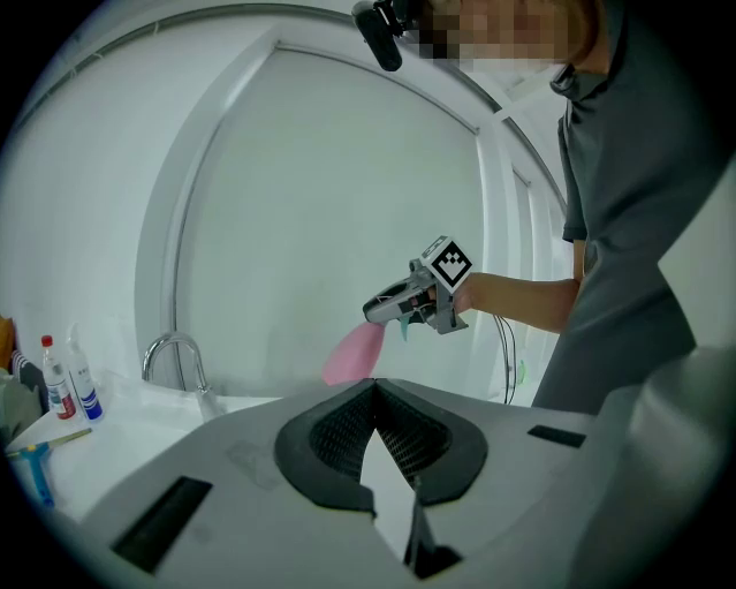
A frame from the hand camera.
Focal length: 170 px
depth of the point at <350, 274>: 67.1 cm
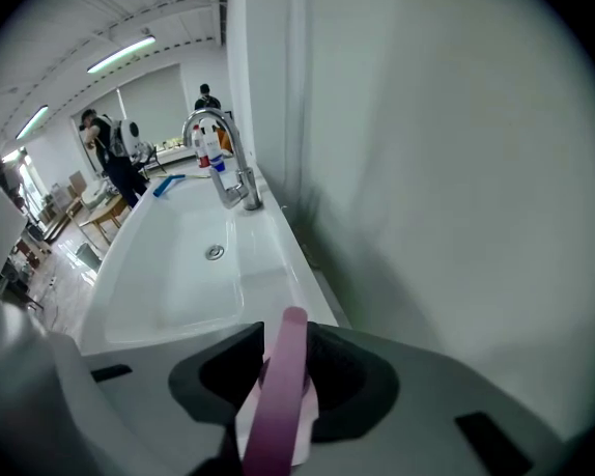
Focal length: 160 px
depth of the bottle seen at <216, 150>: 56.9 cm
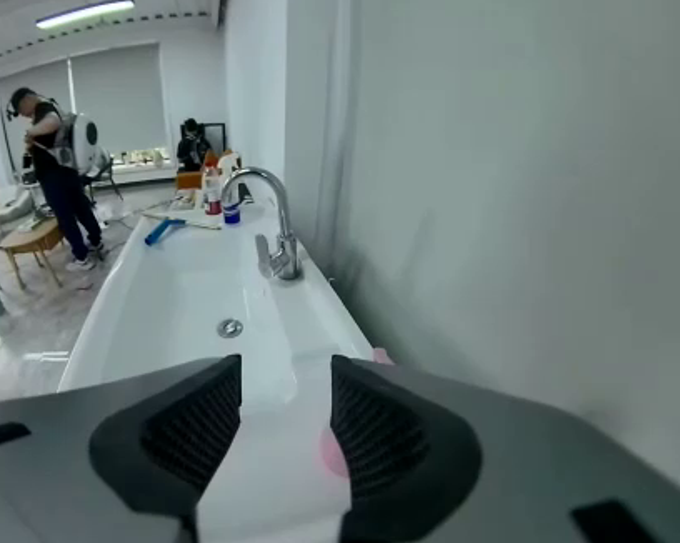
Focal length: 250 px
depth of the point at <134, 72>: 222.7 cm
